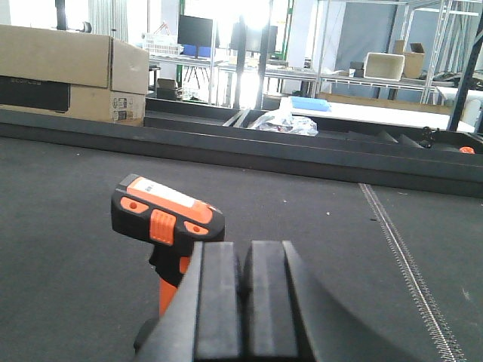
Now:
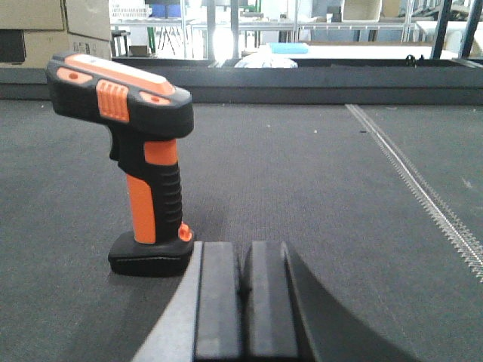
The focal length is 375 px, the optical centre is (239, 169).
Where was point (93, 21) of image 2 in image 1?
[133, 78]
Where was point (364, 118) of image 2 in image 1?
[376, 202]
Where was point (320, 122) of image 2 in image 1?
[333, 202]
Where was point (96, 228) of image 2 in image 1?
[123, 305]
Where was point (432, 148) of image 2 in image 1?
[437, 247]
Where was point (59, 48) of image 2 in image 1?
[101, 103]
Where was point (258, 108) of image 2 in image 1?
[276, 178]
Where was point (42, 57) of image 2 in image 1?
[84, 110]
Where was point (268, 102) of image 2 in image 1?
[286, 172]
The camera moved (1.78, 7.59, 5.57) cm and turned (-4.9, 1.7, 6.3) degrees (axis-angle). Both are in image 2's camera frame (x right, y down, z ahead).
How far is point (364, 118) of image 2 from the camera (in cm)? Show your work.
Same point in image 1: (376, 202)
Lens distortion: small
Without the rotation = (376, 202) rotated by (4.9, -1.7, -6.3) degrees = (364, 155)
Parallax in y = 155 - 118 = 37 px
Pixels from centre = 155 - 169 = -14 px
Depth = (focal length · move down - pixels from centre · move ahead) / parallax = (375 · 7.59 - (-14) · 5.57) / 37 = (2846.25 - (-77.98)) / 37 = 2924.23 / 37 = 79.0 cm
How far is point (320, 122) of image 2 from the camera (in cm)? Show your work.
Same point in image 1: (333, 202)
Lens distortion: small
Without the rotation = (333, 202) rotated by (4.9, -1.7, -6.3) degrees = (322, 160)
Parallax in y = 160 - 122 = 38 px
Pixels from centre = 160 - 169 = -9 px
Depth = (focal length · move down - pixels from centre · move ahead) / parallax = (375 · 7.59 - (-9) · 5.57) / 38 = (2846.25 - (-50.13)) / 38 = 2896.38 / 38 = 76.2 cm
